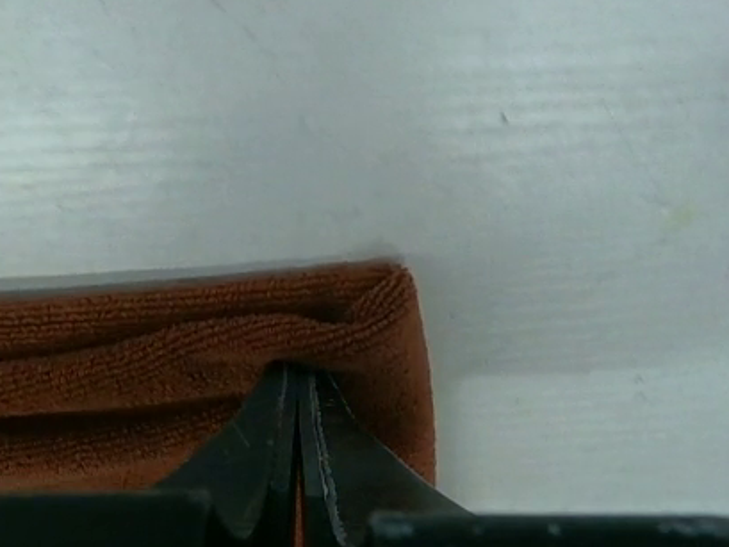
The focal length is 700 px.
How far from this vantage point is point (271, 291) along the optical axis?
0.452ft

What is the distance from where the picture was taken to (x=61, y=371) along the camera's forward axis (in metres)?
0.142

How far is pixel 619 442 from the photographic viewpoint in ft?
0.541

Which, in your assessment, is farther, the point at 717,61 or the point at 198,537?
the point at 717,61

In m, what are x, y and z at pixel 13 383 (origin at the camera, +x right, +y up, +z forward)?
(-0.075, -0.024, 0.142)

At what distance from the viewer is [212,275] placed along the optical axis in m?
0.142

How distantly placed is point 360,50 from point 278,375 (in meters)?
0.060

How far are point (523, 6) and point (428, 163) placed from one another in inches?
1.19

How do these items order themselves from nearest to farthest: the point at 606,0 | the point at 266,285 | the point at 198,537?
the point at 198,537 → the point at 606,0 → the point at 266,285

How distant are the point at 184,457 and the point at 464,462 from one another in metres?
0.066

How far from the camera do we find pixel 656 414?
0.527ft

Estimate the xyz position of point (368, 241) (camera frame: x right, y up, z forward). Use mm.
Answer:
(0, 6, 138)

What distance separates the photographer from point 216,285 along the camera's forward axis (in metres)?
0.139

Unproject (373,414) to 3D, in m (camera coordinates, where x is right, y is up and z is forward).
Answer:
(0.002, -0.030, 0.147)

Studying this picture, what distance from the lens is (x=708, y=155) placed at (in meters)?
0.131

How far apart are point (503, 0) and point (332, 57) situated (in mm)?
29

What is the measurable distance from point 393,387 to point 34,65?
9.1 centimetres

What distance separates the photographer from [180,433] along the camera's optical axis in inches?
5.87

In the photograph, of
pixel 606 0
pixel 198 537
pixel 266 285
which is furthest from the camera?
pixel 266 285

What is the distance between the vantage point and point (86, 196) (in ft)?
0.436

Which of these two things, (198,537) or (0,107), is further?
(0,107)

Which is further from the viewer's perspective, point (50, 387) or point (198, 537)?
point (50, 387)

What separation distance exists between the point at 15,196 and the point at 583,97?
0.353 feet
